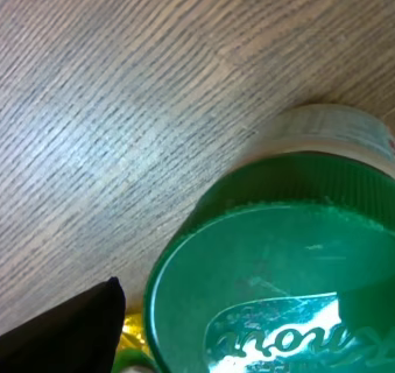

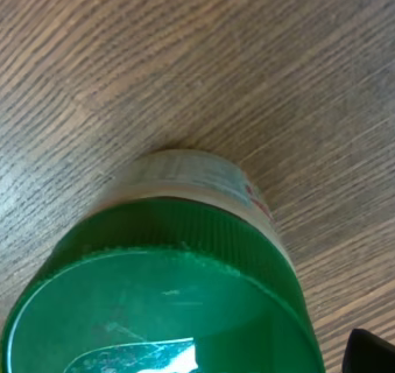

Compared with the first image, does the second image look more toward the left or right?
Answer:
right
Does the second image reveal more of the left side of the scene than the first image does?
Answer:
no
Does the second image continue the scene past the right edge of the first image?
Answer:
yes
